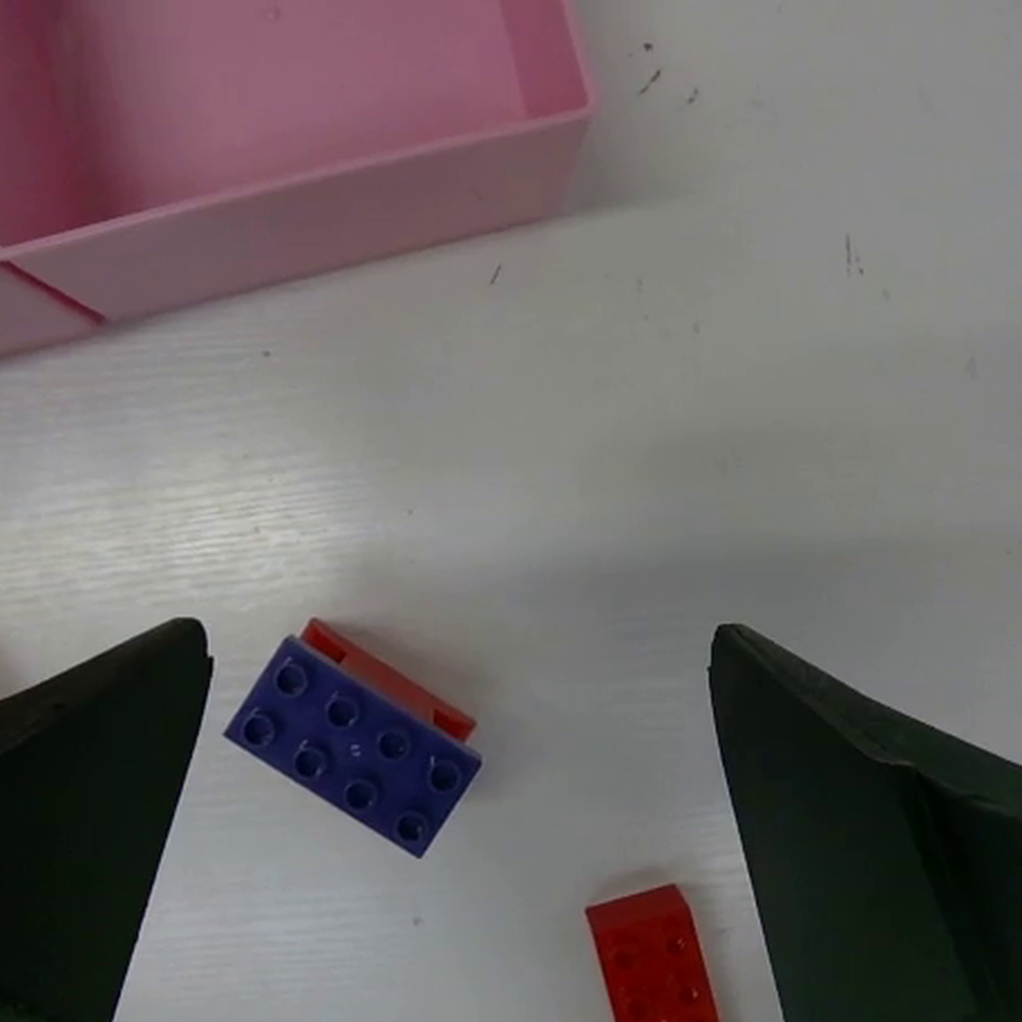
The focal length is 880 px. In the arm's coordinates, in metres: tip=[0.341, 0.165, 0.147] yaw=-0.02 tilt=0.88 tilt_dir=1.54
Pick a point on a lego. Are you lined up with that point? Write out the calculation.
Lego: at (645, 938)
Where the gripper would land if lowered vertically: (469, 593)
Offset right in the picture: about 0.054 m
Offset up in the picture: about -0.106 m
Picture right, in the arm's axes = (cos(yaw), sin(yaw)) = (cos(-0.02), sin(-0.02)) = (1.000, -0.020)
Picture up, in the arm's axes = (-sin(yaw), cos(yaw)) = (0.020, 1.000)
Move = offset right * picture right + offset up * picture up = 0.054 * (1.000, -0.020) + (-0.106) * (0.020, 1.000) = (0.052, -0.107) m
Goal = tip + move = (0.341, 0.165) + (0.052, -0.107) = (0.393, 0.058) m
Distance to move = sqrt(0.052^2 + (-0.107)^2) = 0.119 m
Lined up (within 0.02 m)? 0.119 >= 0.02, so no
